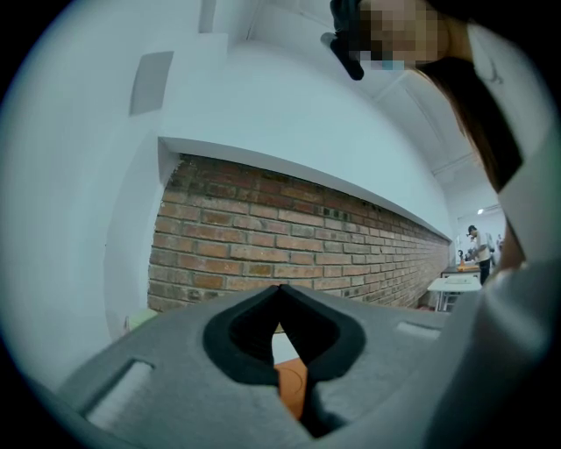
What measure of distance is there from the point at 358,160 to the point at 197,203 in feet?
2.629

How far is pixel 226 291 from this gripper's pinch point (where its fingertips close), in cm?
43.3

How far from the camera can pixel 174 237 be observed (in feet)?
1.341

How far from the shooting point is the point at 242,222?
50.6 centimetres

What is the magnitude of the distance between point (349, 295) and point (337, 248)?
0.274 meters

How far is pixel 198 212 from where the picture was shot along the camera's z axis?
1.494 feet

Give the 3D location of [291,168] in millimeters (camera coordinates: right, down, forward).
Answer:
(44, -217, 507)

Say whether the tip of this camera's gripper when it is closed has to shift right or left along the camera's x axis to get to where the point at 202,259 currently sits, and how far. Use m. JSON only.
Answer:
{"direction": "left", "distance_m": 0.288}

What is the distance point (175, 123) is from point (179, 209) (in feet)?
1.046

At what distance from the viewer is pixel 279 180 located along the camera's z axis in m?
0.598

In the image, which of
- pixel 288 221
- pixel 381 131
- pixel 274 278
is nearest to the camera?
pixel 274 278

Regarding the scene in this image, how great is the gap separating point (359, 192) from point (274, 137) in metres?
0.502

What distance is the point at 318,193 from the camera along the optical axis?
66.2cm

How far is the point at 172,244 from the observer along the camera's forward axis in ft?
1.316

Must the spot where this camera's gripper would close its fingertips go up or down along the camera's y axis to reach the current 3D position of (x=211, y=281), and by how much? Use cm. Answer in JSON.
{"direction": "down", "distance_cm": 16.1}

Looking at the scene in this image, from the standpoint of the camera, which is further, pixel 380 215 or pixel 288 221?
pixel 380 215

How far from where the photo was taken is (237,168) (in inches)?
21.21

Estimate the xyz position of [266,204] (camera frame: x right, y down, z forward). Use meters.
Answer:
(-0.058, -0.077, 0.555)

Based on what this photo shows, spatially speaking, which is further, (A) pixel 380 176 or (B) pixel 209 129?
(A) pixel 380 176

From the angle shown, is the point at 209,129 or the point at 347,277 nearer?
the point at 209,129

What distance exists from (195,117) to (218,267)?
55.9 centimetres

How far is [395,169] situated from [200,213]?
1.336m

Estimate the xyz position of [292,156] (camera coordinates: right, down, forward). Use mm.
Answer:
(44, -248, 463)

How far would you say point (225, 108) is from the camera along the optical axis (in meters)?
0.403

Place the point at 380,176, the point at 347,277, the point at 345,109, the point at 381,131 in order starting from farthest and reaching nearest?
the point at 381,131 > the point at 345,109 > the point at 380,176 > the point at 347,277

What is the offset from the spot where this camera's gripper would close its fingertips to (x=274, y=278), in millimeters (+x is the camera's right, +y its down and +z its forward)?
(-31, 169, 395)

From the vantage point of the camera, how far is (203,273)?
42.1 centimetres
